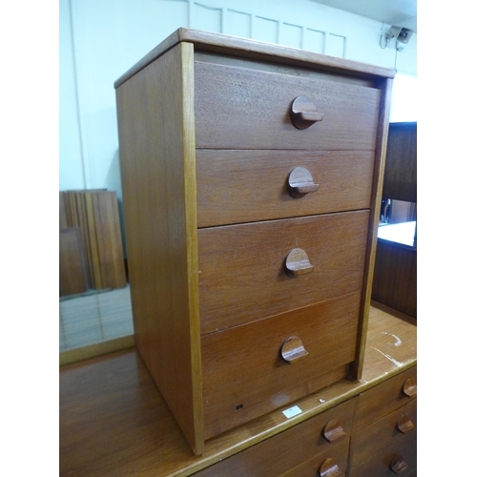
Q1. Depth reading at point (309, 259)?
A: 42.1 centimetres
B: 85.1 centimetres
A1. B: 85.1 centimetres

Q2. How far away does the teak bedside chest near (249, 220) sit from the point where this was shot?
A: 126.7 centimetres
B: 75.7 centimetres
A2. B: 75.7 centimetres

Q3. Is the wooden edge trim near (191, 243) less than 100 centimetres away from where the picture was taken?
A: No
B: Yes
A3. B: Yes

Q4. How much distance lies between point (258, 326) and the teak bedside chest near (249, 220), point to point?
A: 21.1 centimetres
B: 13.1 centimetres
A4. A: 21.1 centimetres

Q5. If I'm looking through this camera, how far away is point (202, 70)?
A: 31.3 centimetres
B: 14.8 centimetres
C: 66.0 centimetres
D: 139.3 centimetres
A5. C: 66.0 centimetres

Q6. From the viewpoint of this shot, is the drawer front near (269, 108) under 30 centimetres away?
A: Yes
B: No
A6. B: No

